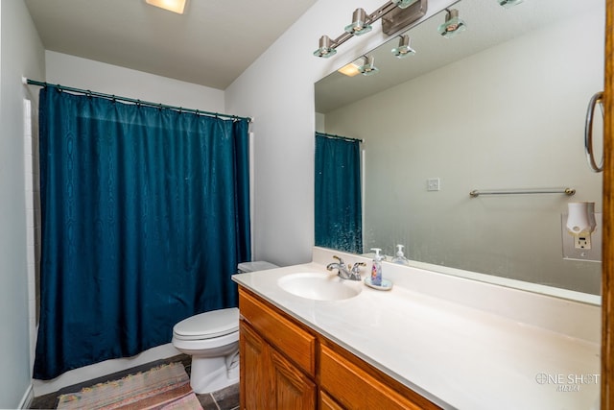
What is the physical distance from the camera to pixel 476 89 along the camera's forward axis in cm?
101

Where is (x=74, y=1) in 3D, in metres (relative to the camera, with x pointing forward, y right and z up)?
(1.63, -1.42, 1.24)

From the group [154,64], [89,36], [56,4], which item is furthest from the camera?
[154,64]

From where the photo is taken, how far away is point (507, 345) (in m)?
0.73

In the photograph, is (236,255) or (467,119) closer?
(467,119)

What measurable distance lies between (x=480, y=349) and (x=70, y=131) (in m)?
2.43

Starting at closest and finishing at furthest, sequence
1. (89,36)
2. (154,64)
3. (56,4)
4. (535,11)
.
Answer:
1. (535,11)
2. (56,4)
3. (89,36)
4. (154,64)

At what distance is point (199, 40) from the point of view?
6.66 feet

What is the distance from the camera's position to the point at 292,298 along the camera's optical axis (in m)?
1.09

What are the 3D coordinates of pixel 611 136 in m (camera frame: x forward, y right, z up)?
(0.41, 0.46, 0.10)

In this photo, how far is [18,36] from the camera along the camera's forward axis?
1519 mm

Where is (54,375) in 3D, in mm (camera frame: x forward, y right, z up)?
(1708, -1619, -1094)

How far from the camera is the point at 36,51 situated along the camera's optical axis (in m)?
1.88

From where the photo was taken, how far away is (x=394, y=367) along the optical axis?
2.08 ft

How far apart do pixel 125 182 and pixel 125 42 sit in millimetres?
1090

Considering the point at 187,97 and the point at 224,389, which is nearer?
the point at 224,389

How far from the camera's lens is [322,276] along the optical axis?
4.71ft

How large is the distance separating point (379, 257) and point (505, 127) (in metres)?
0.70

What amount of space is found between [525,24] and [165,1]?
6.01 ft

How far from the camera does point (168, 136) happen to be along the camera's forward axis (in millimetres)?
2094

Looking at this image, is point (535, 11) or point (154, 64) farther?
point (154, 64)

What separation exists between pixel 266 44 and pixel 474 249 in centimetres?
202

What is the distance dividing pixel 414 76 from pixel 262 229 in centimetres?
162
